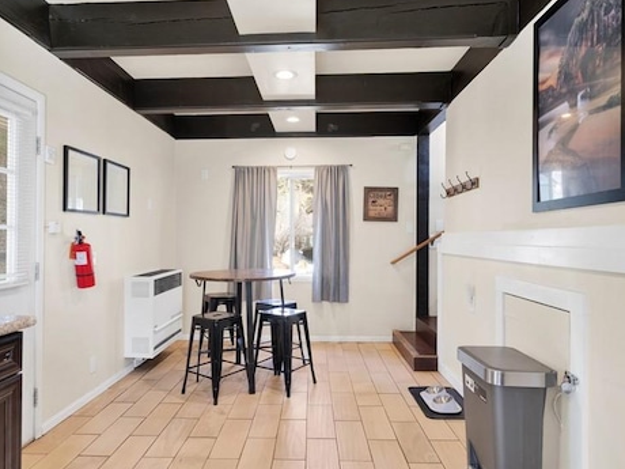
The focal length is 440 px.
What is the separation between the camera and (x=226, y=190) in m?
5.07

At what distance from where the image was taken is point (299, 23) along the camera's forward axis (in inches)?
94.7

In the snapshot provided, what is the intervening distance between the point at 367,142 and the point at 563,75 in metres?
3.10

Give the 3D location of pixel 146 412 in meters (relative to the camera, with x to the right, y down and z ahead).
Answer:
(-1.16, 1.23, 2.96)

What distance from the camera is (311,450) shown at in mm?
2533

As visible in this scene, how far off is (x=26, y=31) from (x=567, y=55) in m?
2.71

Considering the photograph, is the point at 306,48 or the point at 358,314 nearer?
the point at 306,48

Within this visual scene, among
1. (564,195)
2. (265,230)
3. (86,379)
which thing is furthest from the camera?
(265,230)

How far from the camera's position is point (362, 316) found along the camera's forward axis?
512cm

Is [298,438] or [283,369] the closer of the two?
[298,438]

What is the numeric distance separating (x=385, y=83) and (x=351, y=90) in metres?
0.29

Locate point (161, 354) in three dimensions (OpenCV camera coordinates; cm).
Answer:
(-156, 122, 437)

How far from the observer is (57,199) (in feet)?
8.64

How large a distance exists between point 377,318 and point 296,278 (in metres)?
1.02

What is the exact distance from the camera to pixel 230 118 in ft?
16.3

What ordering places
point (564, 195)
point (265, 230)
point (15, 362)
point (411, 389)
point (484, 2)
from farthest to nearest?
point (265, 230)
point (411, 389)
point (484, 2)
point (564, 195)
point (15, 362)

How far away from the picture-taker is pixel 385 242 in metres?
5.11

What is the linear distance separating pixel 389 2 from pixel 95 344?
3030 mm

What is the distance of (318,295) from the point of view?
198 inches

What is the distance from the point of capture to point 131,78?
12.0 ft

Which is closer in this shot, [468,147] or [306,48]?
[306,48]

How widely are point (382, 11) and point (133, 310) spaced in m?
2.95

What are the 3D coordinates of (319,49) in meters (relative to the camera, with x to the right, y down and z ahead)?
(0.04, -1.09, 2.59)
